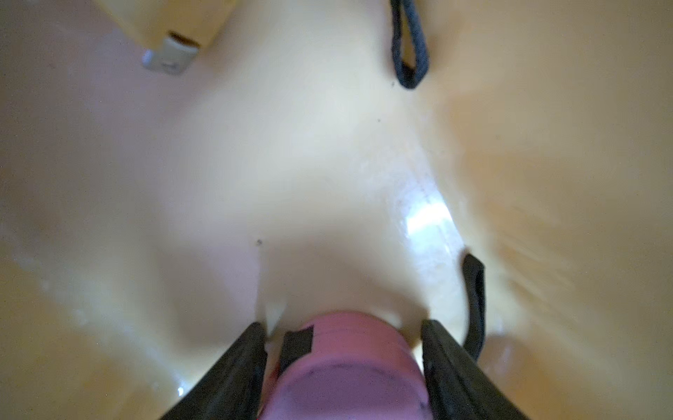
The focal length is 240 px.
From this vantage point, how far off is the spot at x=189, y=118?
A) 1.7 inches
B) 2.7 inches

B)

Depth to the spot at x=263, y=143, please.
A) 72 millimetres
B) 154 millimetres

A)

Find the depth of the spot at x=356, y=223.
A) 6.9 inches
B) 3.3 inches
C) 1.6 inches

B)

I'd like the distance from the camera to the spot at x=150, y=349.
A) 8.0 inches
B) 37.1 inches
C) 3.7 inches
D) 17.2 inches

C)

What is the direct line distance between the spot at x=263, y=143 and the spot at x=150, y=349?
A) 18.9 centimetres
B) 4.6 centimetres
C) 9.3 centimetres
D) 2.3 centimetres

C)

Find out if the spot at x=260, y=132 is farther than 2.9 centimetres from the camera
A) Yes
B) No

A)

